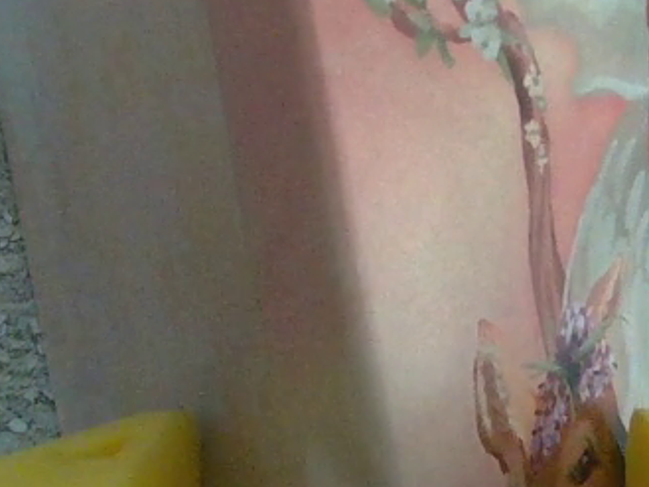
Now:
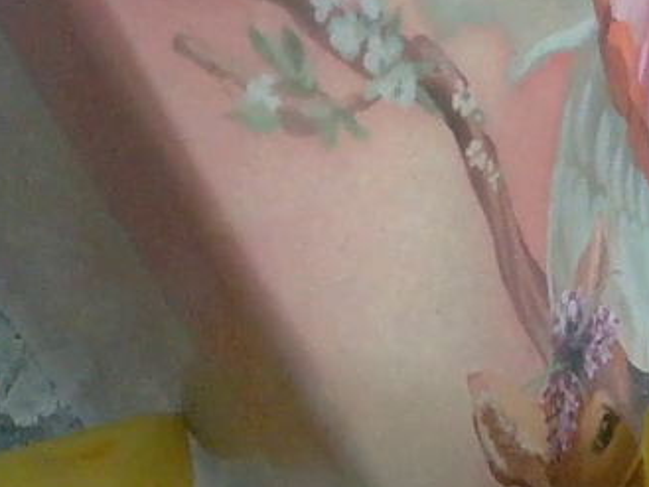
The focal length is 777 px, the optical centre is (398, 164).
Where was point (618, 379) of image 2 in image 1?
moved
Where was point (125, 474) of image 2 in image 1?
on the gripper
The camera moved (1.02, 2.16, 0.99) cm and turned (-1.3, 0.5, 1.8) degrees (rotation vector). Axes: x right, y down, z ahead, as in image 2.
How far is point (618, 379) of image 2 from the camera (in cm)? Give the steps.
In image 1: it moved, so can't triangulate
Depth by eye ≈ 9.3 cm
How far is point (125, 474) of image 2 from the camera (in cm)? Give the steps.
In image 1: it moves with the camera, so can't triangulate
Depth by eye ≈ 7.5 cm
